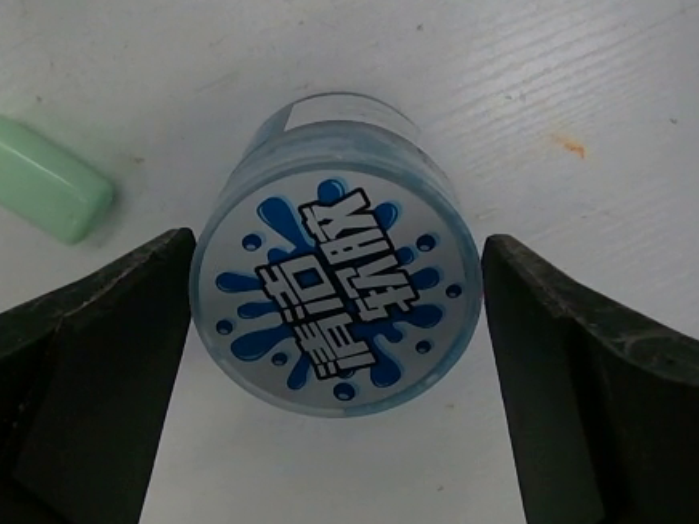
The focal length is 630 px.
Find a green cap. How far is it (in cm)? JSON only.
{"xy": [13, 165], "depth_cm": 18.0}
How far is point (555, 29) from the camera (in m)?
0.188
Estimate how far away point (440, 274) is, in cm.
13.6
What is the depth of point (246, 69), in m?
0.190
